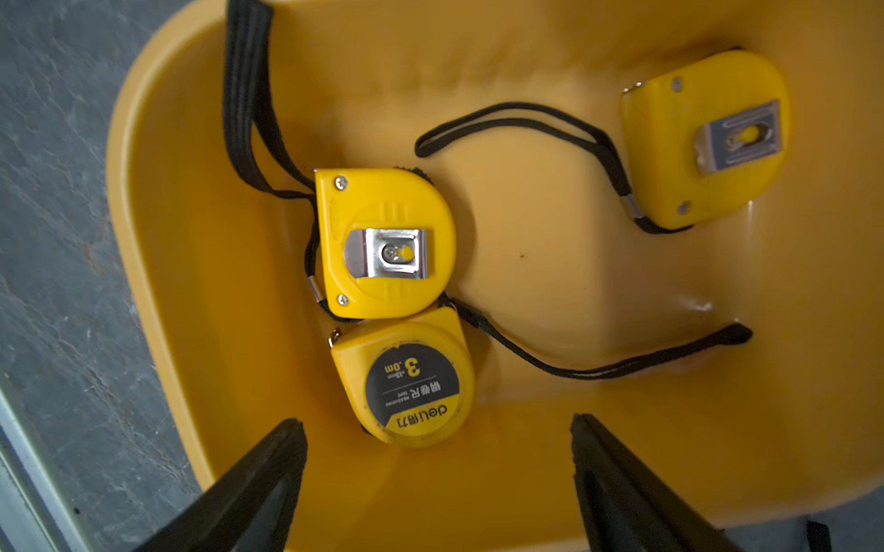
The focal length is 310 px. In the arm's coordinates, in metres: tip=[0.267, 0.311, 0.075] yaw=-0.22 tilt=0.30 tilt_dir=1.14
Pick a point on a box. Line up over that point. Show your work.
Box: at (125, 224)
Where the gripper would land: (432, 383)
Offset right in the image ≈ -0.080 m
Offset up in the image ≈ 0.062 m
Image right, in the arm's axes = (cos(yaw), sin(yaw)) = (cos(-0.22), sin(-0.22)) = (0.976, -0.218)
Image up, in the arm's axes = (-sin(yaw), cos(yaw)) = (0.218, 0.976)
Move = offset right × image right + offset up × image up = -0.080 × (0.976, -0.218) + 0.062 × (0.218, 0.976) = (-0.065, 0.078) m
Goal = tip + move = (0.267, 0.311) + (-0.065, 0.078) = (0.202, 0.389) m
Length of the move = √((-0.065)² + 0.078²) = 0.102 m
Already lined up (within 0.02 m)? 0.102 ≥ 0.02, so no
